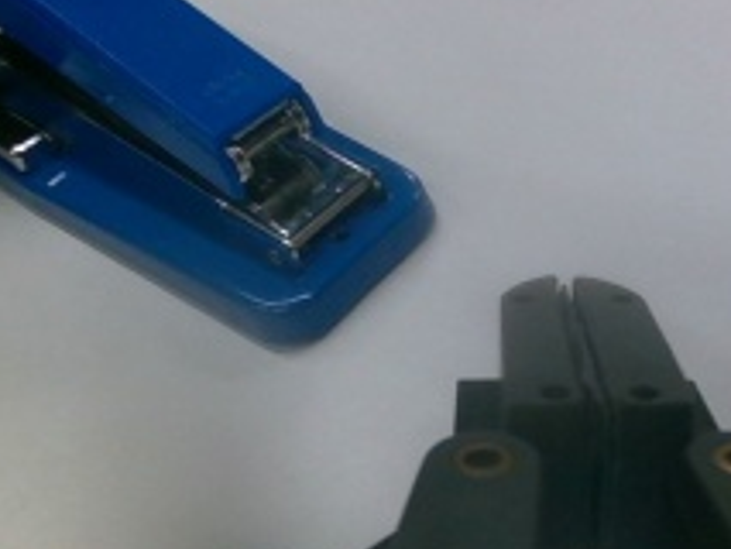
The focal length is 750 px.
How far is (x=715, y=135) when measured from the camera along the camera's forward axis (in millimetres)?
174

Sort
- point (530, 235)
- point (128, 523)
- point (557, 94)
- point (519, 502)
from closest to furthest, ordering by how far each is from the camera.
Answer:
point (519, 502)
point (128, 523)
point (530, 235)
point (557, 94)

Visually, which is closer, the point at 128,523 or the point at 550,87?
the point at 128,523

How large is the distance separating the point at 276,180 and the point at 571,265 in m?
0.06

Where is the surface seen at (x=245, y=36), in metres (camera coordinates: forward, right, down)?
(0.238, -0.035, -0.072)

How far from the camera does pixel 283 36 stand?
0.23 metres

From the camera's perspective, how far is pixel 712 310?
141mm

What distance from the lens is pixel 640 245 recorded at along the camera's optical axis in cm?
15.6

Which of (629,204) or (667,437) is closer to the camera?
(667,437)

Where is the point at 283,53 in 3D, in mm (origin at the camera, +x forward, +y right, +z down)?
(229, -23, -65)

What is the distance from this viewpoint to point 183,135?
0.501ft

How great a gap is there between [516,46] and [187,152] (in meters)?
0.10

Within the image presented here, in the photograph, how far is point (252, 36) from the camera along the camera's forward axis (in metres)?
0.24

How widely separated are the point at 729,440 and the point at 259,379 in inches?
4.04

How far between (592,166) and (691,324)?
5.1cm

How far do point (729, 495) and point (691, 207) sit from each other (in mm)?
116

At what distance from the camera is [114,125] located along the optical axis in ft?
0.58

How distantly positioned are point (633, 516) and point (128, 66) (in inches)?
5.03

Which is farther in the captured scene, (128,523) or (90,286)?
(90,286)

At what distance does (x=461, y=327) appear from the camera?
0.15 metres

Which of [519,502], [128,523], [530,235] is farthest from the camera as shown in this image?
[530,235]

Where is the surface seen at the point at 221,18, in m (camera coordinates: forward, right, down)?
(0.247, -0.044, -0.080)

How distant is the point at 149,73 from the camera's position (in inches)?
6.07
